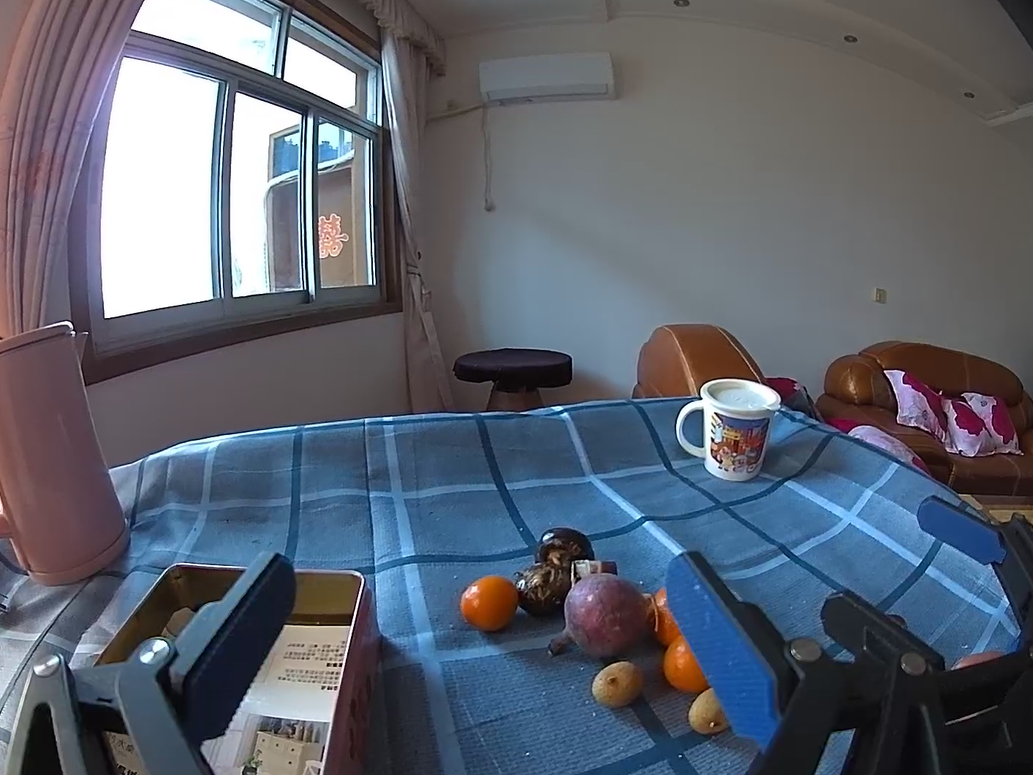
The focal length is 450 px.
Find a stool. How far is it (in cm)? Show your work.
Pixel: (515, 372)
Edge pixels: (458, 380), (571, 380)
Span in pixels = 571 - 458 = 113 px
True span ≈ 55.8 cm
Depth = focal length · true span / span in pixels = 450 · 55.8 / 113 = 222.2 cm
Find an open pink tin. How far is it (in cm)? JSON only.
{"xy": [316, 664], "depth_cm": 23.1}
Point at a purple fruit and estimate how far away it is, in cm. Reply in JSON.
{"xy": [605, 614], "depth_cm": 22.1}
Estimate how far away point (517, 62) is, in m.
1.954
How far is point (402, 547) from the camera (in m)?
0.349
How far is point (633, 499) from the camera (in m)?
0.422
